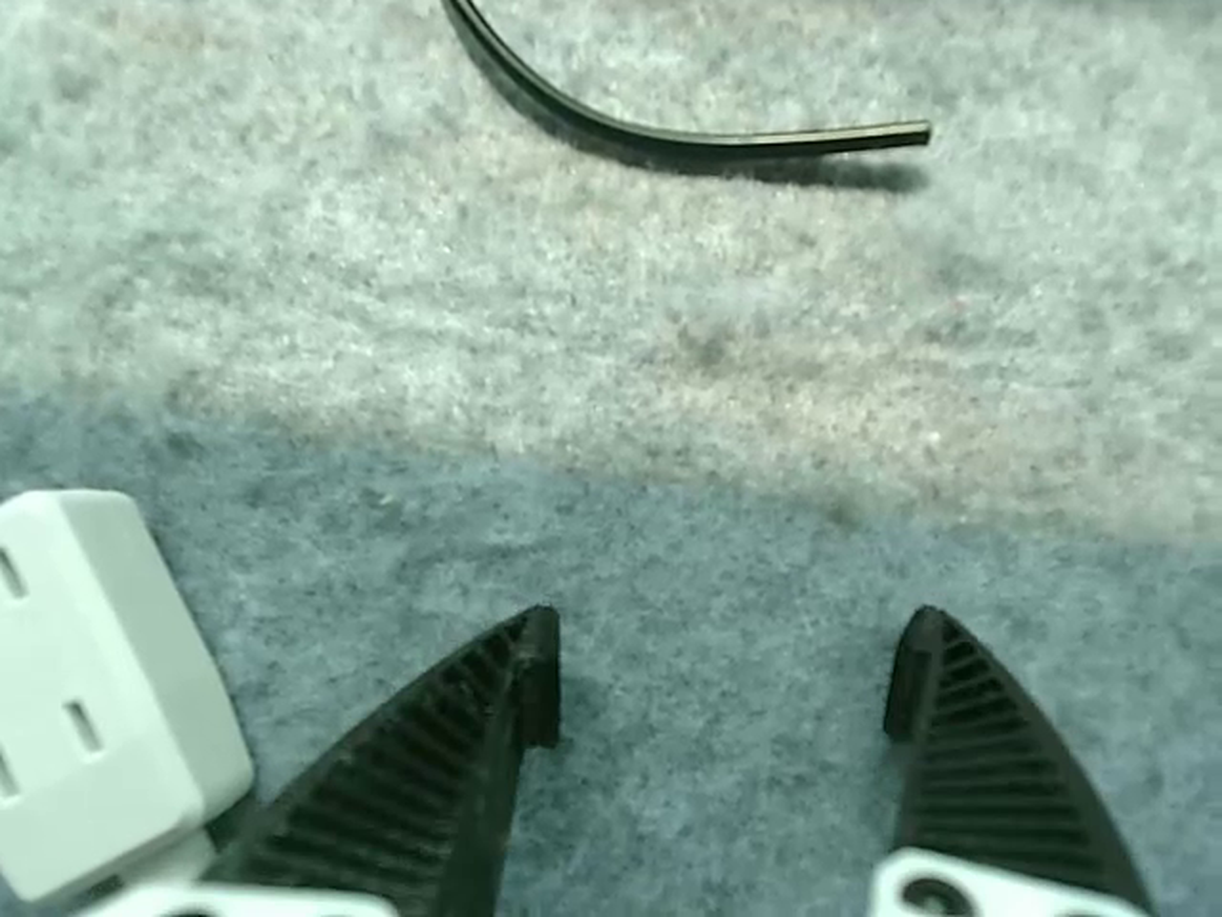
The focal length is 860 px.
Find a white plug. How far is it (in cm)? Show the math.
Pixel: (121, 736)
Edge pixels: (126, 497), (126, 875)
Size in pixels = 875 - 497 = 378 px
Actual size ≈ 5.3 cm
Depth = focal length × actual size / size in pixels = 860 × 5.3 / 378 = 12.1 cm
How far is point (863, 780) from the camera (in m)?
0.125
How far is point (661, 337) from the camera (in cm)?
13.8
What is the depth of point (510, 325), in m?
0.141
